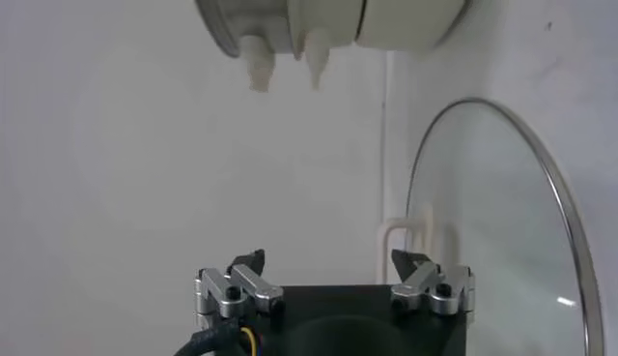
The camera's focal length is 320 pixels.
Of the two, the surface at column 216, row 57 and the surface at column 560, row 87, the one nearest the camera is the surface at column 560, row 87.
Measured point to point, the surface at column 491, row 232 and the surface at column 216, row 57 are 541 millimeters apart.
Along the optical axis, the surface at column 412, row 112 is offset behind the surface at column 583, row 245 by 271 millimeters.
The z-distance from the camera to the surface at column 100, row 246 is 633 millimeters.
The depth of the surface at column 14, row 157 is 612 millimeters.
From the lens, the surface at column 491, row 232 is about 230 millimeters away.
